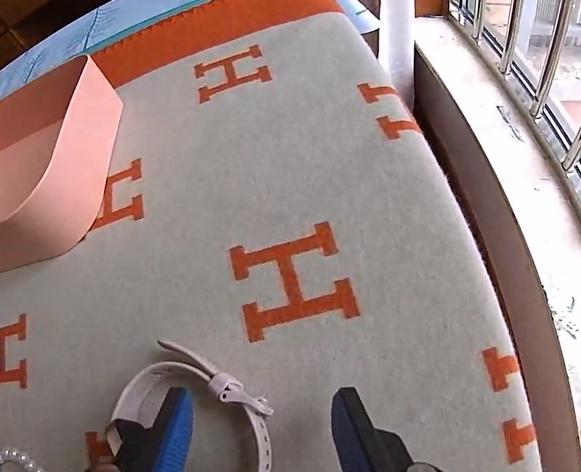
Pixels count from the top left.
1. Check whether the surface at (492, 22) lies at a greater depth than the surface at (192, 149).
Yes.
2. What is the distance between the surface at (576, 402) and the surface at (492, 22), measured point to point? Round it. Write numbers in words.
Seventy-three centimetres.
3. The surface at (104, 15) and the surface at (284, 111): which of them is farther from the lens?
The surface at (104, 15).
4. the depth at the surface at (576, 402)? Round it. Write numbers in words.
Thirty-nine centimetres.
